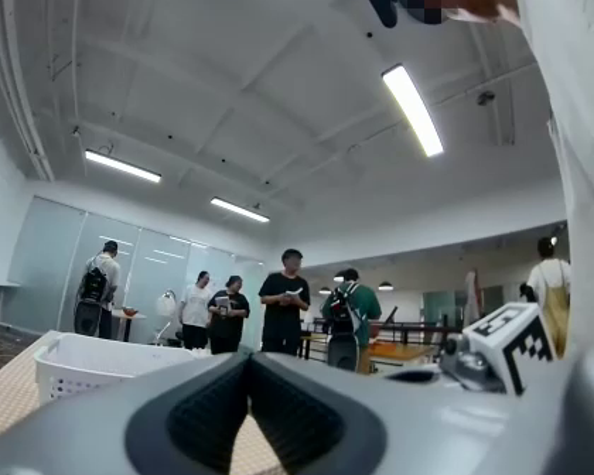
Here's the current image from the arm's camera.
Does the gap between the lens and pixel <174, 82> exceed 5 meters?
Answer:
No.
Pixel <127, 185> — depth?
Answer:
3.29 meters.
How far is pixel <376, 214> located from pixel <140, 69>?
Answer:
4.46 meters.
